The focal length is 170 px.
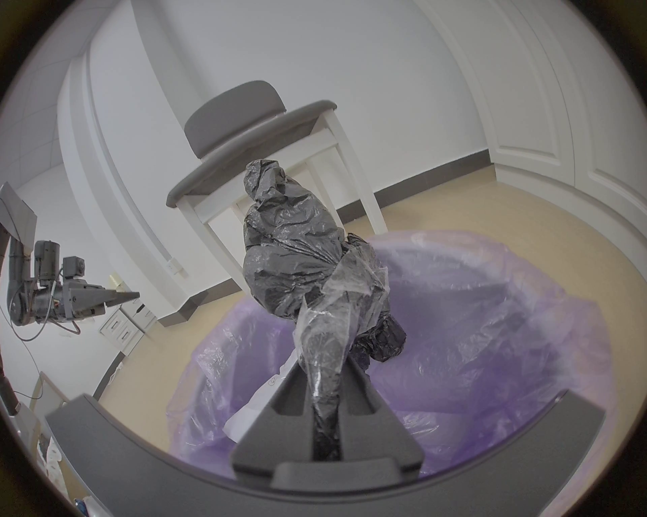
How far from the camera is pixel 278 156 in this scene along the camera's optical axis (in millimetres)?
293

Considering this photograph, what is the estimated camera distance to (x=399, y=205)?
2.546 ft

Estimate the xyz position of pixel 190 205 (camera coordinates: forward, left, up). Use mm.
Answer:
(274, 252, 103)

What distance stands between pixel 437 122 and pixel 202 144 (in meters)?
1.007

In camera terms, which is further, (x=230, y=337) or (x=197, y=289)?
(x=197, y=289)

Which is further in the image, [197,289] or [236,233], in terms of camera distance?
[197,289]

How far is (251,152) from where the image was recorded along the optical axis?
272 millimetres

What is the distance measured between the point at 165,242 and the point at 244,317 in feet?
3.474

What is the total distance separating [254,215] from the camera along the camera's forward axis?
3.28 inches

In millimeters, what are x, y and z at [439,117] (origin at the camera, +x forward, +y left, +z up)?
(574, -546, 658)

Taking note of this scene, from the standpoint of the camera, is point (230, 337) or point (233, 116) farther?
point (233, 116)

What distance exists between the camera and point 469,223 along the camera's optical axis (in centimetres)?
42.8

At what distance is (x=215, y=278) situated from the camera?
860 mm

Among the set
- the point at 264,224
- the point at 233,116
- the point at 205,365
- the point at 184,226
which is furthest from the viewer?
the point at 184,226

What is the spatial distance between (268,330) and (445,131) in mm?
1028

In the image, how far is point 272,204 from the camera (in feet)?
0.277

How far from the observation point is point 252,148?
0.859 feet

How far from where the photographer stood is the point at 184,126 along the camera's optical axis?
47.9 centimetres

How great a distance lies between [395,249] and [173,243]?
3.646 feet

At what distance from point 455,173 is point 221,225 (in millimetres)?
1152

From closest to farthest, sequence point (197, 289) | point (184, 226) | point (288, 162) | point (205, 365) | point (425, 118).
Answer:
point (205, 365) < point (288, 162) < point (425, 118) < point (184, 226) < point (197, 289)

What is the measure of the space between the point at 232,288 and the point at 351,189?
812mm

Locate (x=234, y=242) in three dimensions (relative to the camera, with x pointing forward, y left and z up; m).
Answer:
(0.725, 0.396, 0.074)
